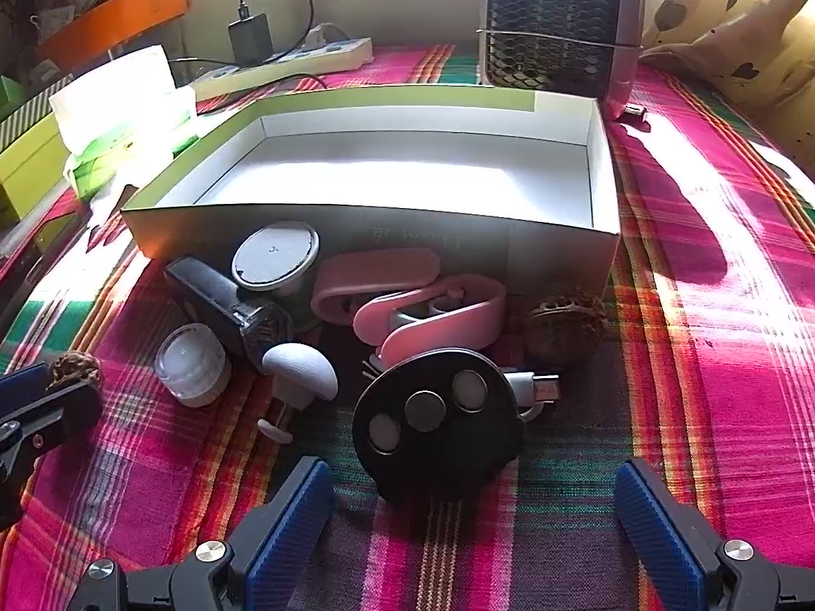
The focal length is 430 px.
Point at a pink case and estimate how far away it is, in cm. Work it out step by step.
Position in the image: (348, 275)
Endpoints: (311, 305), (424, 248)
Span in the image = sqrt((424 - 311)**2 + (305 - 248)**2) = 127 px
Physical span ~ 4.4 cm
Distance from the camera = focal length * physical span / span in the image = 430 * 4.4 / 127 = 14.9 cm
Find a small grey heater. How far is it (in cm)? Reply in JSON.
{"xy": [563, 13], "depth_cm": 20.9}
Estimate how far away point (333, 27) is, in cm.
41.4
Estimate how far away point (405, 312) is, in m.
0.132
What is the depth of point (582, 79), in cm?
23.9
